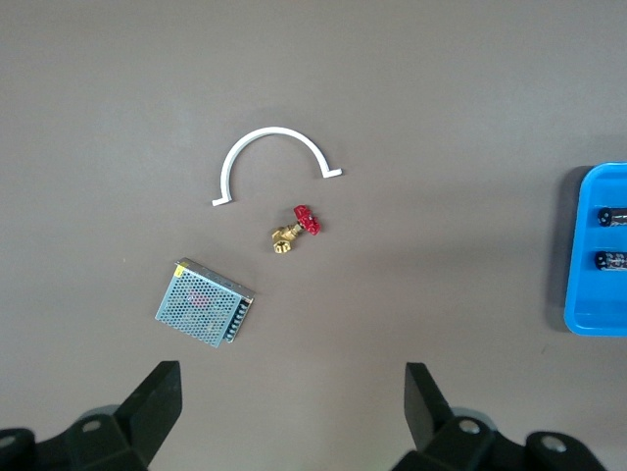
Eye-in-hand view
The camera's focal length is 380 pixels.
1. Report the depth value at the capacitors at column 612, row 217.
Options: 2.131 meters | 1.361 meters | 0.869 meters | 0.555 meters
0.555 meters
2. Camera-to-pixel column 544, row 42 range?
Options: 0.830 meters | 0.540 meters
0.540 meters
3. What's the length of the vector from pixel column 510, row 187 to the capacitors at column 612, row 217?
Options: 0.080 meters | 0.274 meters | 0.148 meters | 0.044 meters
0.148 meters
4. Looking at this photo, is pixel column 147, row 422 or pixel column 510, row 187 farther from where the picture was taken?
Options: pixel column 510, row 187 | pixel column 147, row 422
pixel column 510, row 187
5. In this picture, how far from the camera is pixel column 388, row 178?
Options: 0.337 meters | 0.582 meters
0.582 meters
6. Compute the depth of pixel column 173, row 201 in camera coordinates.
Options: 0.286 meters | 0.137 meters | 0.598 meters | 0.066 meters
0.598 meters
